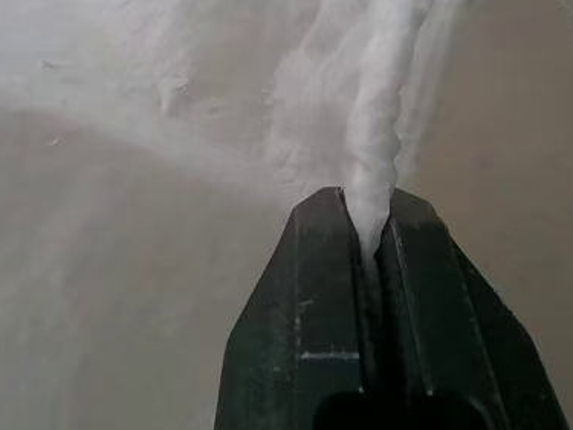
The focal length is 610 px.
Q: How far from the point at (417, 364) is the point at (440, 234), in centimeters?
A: 1.8
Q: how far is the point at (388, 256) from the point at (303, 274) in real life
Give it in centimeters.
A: 1.1
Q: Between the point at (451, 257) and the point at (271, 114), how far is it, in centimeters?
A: 7.5
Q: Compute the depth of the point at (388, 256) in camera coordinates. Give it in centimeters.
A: 7.3
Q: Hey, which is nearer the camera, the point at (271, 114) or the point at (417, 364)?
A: point at (417, 364)
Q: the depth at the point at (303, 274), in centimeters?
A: 7.0
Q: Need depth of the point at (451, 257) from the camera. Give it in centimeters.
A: 7.1
